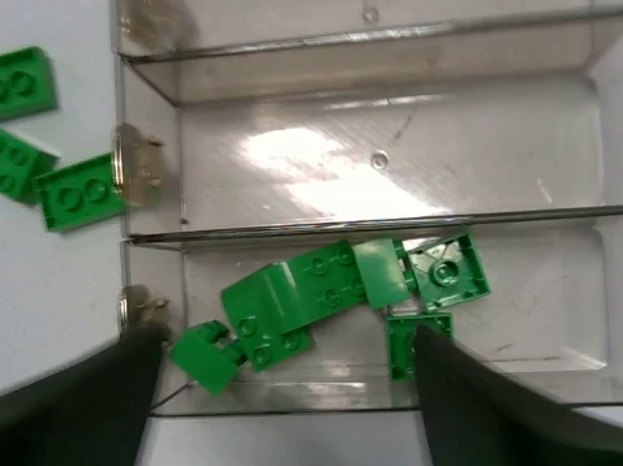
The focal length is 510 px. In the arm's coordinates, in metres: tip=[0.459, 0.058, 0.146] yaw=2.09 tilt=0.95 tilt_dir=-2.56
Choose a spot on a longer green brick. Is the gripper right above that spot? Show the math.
Longer green brick: pixel (3, 87)
Going straight down, the gripper lands at: (313, 324)
Error right in the image ~ -0.178 m
Error up in the image ~ 0.130 m
Image right, in the arm's axes = (cos(yaw), sin(yaw)) = (cos(2.09), sin(2.09)) = (-0.496, 0.868)
Image up, in the arm's axes = (-sin(yaw), cos(yaw)) = (-0.868, -0.496)
Move = error right * image right + error up * image up = -0.178 * (-0.496, 0.868) + 0.130 * (-0.868, -0.496) = (-0.025, -0.219) m
Target = tip + move = (0.459, 0.058) + (-0.025, -0.219) = (0.434, -0.161) m
Distance to move = sqrt((-0.025)**2 + (-0.219)**2) = 0.220 m
Lined up (within 0.02 m)? 0.220 >= 0.02, so no
